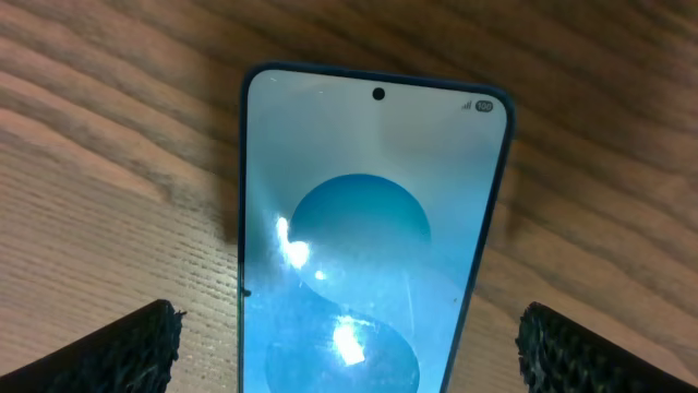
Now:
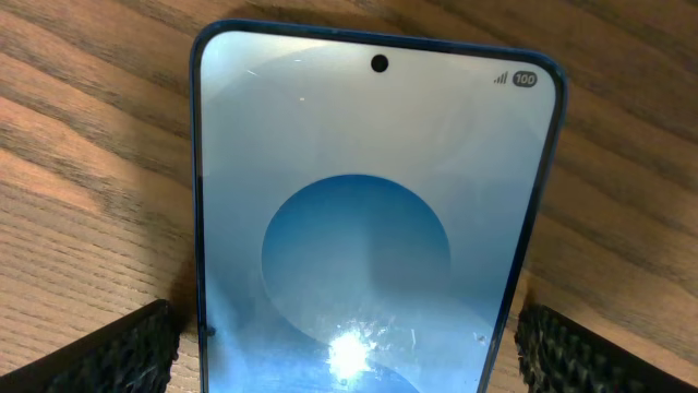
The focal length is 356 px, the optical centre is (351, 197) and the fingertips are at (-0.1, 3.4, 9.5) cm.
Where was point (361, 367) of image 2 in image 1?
[363, 322]
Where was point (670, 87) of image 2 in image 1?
[595, 111]
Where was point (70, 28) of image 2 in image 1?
[149, 64]
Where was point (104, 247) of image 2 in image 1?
[164, 228]
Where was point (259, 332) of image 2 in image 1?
[284, 294]
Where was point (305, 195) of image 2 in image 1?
[322, 189]
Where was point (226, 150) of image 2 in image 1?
[264, 155]
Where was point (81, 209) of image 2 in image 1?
[148, 198]
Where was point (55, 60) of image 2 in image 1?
[136, 87]
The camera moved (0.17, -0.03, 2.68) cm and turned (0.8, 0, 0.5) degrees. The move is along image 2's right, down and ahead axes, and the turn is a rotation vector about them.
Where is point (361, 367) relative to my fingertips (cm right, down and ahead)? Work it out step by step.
Match in image 1: (363, 322)
Lens distortion: small
Without the rotation = (363, 322) rotated by (-0.8, 0, -0.5) degrees = (364, 328)
Shift in y = 328 - 367 = -39 px
Pixels from centre = 328 - 197 = 131 px
Depth = (focal length × move down - pixels from centre × move ahead) / shift = (356 × (-0.03) - 131 × 2.68) / (-39) = (-10.68 - 351.08) / (-39) = -361.76 / (-39) = 9.3 cm
Right of the camera = (x - centre x) × depth / focal length = (361 - 351) × 9.3 / 356 = 0.3 cm
Down from the camera = (y - centre y) × depth / focal length = (367 - 197) × 9.3 / 356 = 4.4 cm
From the fingertips = (right, down, depth) - fingertips = (0.3, 4.4, 9.3) - (-0.1, 3.4, 9.5) = (0.4, 1.0, -0.2) cm
Between the fingers? yes
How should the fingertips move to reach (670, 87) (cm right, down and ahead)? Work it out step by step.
Match in image 1: (595, 111)
Lens distortion: small
Without the rotation = (595, 111) rotated by (-0.8, 0, -0.5) degrees = (593, 114)
Shift in x = 593 - 670 = -77 px
Pixels from centre = 593 - 351 = 242 px
Depth = (focal length × move right - pixels from centre × move ahead) / shift = (356 × 0.17 - 242 × 2.68) / (-77) = (60.52 - 648.56) / (-77) = -588.04 / (-77) = 7.6 cm
Right of the camera = (x - centre x) × depth / focal length = (670 - 351) × 7.6 / 356 = 6.8 cm
Down from the camera = (y - centre y) × depth / focal length = (87 - 197) × 7.6 / 356 = -2.3 cm
From the fingertips = (right, down, depth) - fingertips = (6.8, -2.3, 7.6) - (-0.1, 3.4, 9.5) = (6.9, -5.7, -1.9) cm
Between the fingers? no
